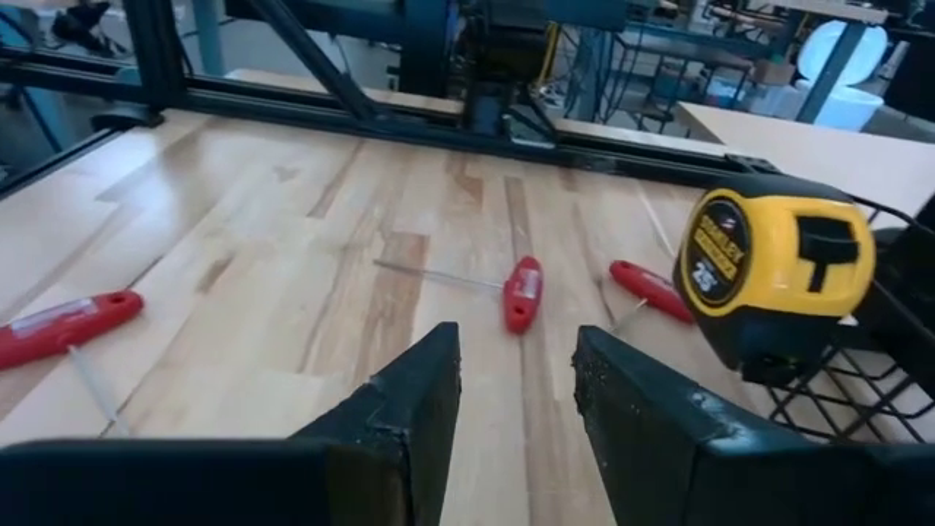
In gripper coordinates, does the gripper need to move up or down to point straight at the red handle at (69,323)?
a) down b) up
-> a)
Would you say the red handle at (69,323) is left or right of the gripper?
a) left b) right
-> a)
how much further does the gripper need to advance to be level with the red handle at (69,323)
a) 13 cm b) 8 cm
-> a)
